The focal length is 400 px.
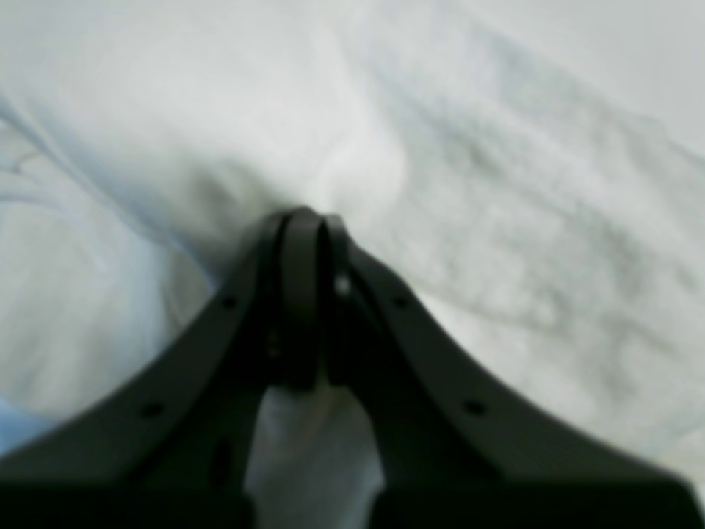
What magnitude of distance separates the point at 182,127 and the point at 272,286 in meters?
0.06

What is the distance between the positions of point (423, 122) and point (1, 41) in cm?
12.2

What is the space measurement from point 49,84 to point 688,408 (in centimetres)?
22.3

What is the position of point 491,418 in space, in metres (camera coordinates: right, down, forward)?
(0.019, 0.022, 0.058)

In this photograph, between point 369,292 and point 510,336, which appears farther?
point 510,336

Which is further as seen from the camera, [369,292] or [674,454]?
[674,454]

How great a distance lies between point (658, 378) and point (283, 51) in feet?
0.51

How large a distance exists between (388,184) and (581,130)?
0.06m

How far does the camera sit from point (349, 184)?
0.12 metres

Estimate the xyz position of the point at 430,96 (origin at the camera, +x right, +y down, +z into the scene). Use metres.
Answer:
(0.022, -0.048, 0.119)

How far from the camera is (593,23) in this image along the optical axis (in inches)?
4.70

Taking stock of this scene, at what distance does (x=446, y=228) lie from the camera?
0.13m

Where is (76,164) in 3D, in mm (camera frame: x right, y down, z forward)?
(-82, -30, 112)

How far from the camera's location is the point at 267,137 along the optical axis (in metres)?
0.12

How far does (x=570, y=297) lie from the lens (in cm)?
13.3

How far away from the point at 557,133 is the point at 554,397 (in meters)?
0.08

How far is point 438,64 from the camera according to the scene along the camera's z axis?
117mm

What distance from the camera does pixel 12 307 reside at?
11.9 cm

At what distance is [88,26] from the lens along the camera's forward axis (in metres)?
0.11

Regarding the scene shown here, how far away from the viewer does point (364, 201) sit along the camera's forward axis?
12.5 cm
